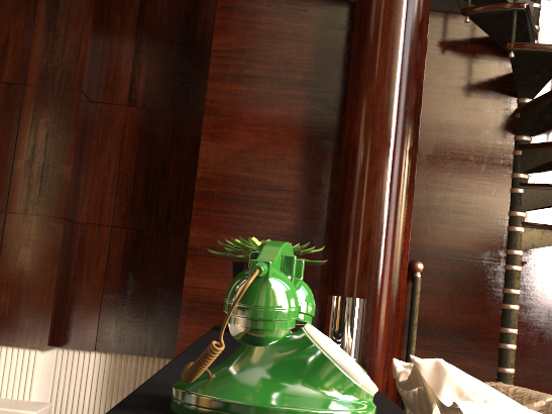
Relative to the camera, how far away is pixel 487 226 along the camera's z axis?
3.89 meters

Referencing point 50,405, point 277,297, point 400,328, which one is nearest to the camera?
point 277,297

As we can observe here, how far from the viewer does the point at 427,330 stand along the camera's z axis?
3.84m

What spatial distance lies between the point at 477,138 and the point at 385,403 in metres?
3.21

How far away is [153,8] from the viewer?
4.52 m

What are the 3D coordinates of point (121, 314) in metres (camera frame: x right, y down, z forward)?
(-0.75, 0.52, 4.37)

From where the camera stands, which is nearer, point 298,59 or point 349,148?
point 349,148

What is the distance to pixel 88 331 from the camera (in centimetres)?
436

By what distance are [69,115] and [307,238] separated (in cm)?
130

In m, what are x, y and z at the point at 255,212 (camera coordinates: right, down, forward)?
(-0.09, 0.02, 3.88)

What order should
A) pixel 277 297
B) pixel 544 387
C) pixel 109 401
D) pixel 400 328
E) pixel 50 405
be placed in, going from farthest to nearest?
pixel 109 401 → pixel 50 405 → pixel 544 387 → pixel 400 328 → pixel 277 297

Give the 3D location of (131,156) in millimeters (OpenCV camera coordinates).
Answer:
(-718, -254, 4443)

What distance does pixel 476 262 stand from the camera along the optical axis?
153 inches

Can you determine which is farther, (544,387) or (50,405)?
(50,405)

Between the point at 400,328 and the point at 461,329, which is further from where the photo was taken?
the point at 461,329

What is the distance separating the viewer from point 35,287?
163 inches

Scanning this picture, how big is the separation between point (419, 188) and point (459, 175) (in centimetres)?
19

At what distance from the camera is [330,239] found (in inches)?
152

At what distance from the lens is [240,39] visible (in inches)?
155

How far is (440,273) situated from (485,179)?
458 mm

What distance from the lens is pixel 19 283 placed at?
4.14 meters

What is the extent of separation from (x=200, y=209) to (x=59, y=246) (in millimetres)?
759

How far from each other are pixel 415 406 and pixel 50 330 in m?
2.92
